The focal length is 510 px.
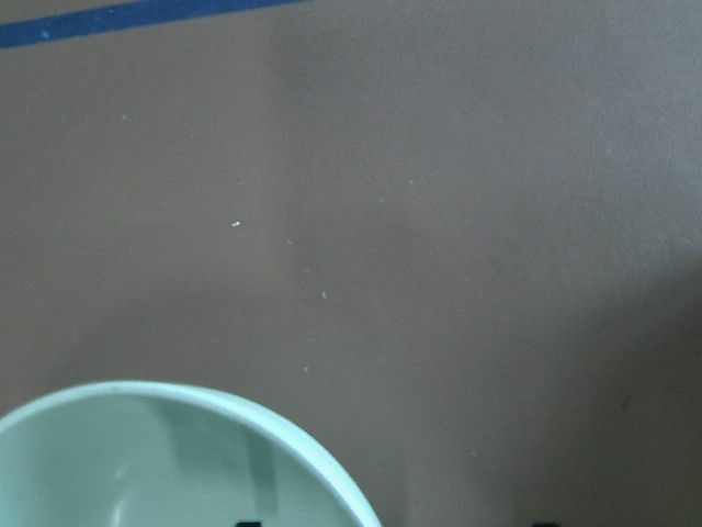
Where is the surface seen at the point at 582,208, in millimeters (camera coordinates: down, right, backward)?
(-17, 73, -160)

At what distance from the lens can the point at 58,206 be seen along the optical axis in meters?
0.19

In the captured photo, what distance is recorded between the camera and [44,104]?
0.19 m

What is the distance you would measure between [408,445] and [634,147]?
0.12m

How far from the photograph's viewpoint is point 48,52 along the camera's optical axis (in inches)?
7.59

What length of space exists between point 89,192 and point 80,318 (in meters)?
0.05

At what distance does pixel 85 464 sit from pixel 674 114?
214 millimetres

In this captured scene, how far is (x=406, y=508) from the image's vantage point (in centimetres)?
16.2

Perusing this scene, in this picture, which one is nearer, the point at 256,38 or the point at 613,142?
the point at 613,142

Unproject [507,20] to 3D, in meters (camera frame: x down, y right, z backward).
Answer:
(-0.080, 0.051, -0.168)

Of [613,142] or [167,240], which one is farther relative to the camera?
[167,240]

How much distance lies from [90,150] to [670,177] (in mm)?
198

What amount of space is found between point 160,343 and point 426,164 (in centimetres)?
11.1

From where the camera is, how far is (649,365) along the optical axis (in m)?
0.15

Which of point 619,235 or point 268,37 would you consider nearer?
point 619,235

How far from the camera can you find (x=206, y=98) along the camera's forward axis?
0.597 ft

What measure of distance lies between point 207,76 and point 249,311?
0.281 ft

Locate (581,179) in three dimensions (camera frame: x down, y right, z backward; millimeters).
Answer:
(-26, 73, -161)

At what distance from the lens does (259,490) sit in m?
0.16

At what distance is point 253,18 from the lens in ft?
0.59

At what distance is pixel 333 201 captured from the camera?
0.17 metres
